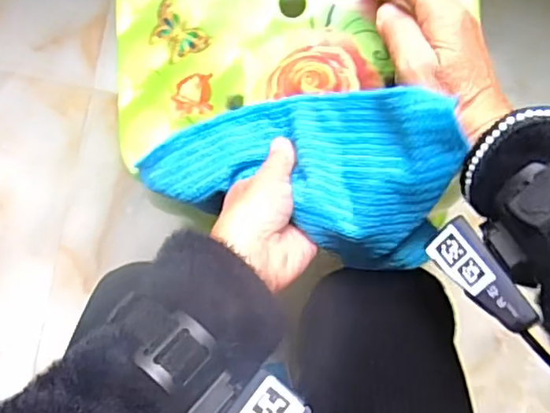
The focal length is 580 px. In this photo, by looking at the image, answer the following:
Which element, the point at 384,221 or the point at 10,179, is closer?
the point at 384,221

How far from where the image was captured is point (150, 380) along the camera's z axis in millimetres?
279

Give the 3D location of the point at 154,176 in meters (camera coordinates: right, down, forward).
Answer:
(-0.089, -0.022, 0.431)

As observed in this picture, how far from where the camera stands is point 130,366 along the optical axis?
0.280 metres

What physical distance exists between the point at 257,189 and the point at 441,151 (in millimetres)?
116

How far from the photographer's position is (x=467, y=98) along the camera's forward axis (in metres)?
0.325

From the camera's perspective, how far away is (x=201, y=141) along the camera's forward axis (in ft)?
1.417

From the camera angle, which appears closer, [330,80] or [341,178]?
[341,178]

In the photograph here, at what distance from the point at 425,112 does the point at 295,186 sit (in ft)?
0.350

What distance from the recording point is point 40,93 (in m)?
0.931

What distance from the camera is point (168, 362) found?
0.939 feet

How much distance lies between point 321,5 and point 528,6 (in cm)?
66.6

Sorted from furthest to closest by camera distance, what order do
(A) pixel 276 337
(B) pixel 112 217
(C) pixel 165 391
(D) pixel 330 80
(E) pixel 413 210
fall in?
1. (B) pixel 112 217
2. (D) pixel 330 80
3. (E) pixel 413 210
4. (A) pixel 276 337
5. (C) pixel 165 391

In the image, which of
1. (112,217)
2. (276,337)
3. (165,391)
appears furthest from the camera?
(112,217)

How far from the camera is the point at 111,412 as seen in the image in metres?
0.262

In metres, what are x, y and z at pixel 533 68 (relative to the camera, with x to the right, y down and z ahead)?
(0.429, -0.228, 0.969)

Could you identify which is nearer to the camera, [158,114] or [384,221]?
[384,221]

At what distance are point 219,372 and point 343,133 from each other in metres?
0.176

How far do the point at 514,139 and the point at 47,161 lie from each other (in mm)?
802

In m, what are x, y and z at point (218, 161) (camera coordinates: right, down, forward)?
(-0.041, -0.032, 0.425)

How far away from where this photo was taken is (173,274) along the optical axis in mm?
313

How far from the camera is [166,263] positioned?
317 millimetres

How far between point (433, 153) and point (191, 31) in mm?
215
